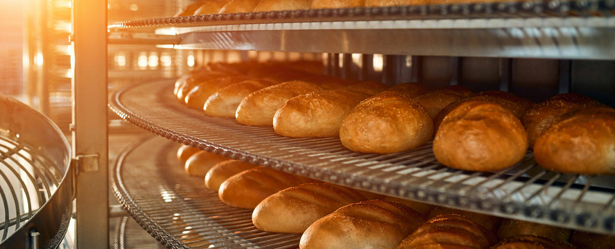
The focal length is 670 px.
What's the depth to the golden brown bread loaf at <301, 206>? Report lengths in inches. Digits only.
40.5
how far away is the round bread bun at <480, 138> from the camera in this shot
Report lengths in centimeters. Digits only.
77.6
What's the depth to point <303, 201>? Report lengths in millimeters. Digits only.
1038
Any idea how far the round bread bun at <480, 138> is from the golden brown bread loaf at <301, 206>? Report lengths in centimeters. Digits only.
34.4
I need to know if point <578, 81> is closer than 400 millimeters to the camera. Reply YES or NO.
NO
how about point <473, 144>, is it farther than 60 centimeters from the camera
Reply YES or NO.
YES
